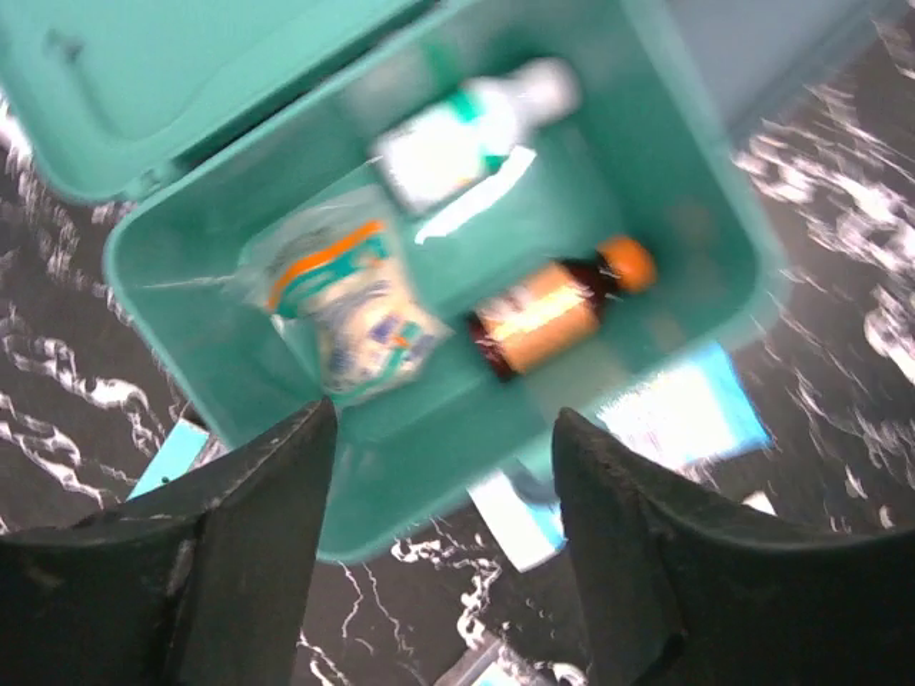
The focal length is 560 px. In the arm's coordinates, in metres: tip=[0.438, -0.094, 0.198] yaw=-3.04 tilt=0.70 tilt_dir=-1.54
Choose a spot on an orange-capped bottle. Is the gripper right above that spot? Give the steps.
Orange-capped bottle: pixel (525, 325)
Where the gripper would land: (430, 336)
Gap right in the image: about 0.047 m
Gap up in the image: about 0.007 m
Image right, in the arm's axes = (cos(yaw), sin(yaw)) = (cos(-3.04), sin(-3.04)) = (-0.995, -0.101)
Image up, in the arm's axes = (-sin(yaw), cos(yaw)) = (0.101, -0.995)
Move = gap right * image right + gap up * image up = 0.047 * (-0.995, -0.101) + 0.007 * (0.101, -0.995) = (-0.046, -0.012) m
New position = tip + move = (0.438, -0.094) + (-0.046, -0.012) = (0.392, -0.106) m
Length of the move = sqrt((-0.046)^2 + (-0.012)^2) = 0.048 m
Lined up (within 0.02 m)? 0.048 >= 0.02, so no
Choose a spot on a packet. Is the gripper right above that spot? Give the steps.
Packet: pixel (325, 267)
Where the gripper would land: (430, 336)
Gap right in the image: about -0.051 m
Gap up in the image: about 0.035 m
Image right, in the arm's axes = (cos(yaw), sin(yaw)) = (cos(-3.04), sin(-3.04)) = (-0.995, -0.101)
Image up, in the arm's axes = (-sin(yaw), cos(yaw)) = (0.101, -0.995)
Move = gap right * image right + gap up * image up = -0.051 * (-0.995, -0.101) + 0.035 * (0.101, -0.995) = (0.054, -0.030) m
New position = tip + move = (0.438, -0.094) + (0.054, -0.030) = (0.492, -0.124) m
Length of the move = sqrt(0.054^2 + (-0.030)^2) = 0.062 m
Lined up (within 0.02 m)? 0.062 >= 0.02, so no
